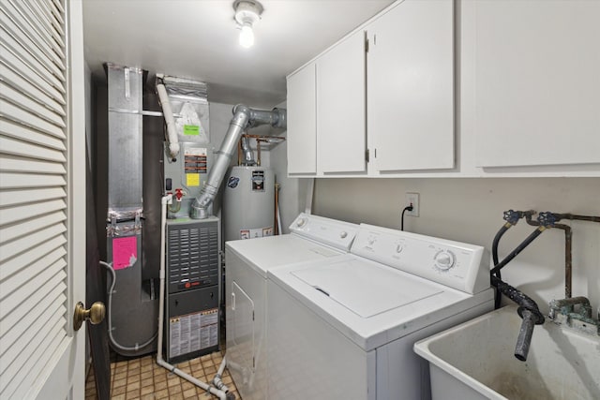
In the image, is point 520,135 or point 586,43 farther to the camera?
point 520,135

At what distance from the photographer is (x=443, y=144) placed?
1118 millimetres

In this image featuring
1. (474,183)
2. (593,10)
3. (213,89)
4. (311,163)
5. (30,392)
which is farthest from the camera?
(213,89)

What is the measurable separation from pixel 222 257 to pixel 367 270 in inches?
66.4

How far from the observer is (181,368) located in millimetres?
2174

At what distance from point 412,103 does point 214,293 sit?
202cm

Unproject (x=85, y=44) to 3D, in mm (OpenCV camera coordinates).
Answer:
(-1320, -959, 1760)

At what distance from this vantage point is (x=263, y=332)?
1.44 metres

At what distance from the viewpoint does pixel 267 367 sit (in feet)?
4.67

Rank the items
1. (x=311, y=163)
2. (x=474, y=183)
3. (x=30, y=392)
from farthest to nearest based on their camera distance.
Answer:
(x=311, y=163), (x=474, y=183), (x=30, y=392)

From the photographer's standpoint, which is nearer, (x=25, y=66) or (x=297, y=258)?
(x=25, y=66)

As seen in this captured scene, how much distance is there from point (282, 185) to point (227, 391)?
181 cm

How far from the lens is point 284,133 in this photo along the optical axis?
3.00m

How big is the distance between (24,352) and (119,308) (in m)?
1.92

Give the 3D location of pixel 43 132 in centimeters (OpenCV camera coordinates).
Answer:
(-53, -14, 59)

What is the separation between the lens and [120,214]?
2098 millimetres

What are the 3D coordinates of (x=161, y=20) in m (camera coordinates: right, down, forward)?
(-0.72, -0.93, 1.48)

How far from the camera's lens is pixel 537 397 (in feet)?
3.31

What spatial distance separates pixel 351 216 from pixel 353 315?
3.91ft

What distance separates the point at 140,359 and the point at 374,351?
221 centimetres

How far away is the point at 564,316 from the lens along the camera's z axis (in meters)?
0.98

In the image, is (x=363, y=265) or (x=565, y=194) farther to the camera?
(x=363, y=265)

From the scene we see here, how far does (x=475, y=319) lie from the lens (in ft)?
3.43
